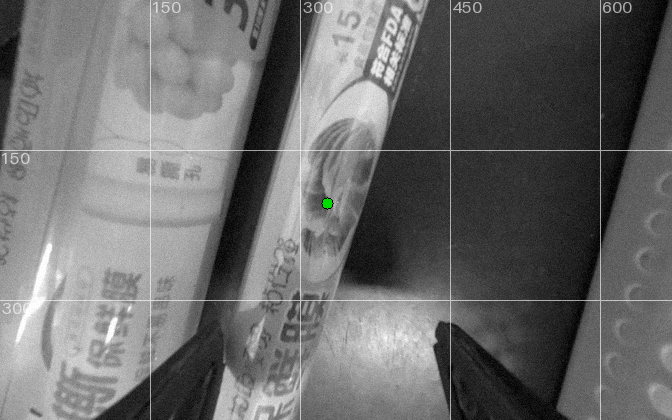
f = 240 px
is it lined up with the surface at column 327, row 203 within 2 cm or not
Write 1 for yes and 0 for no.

0

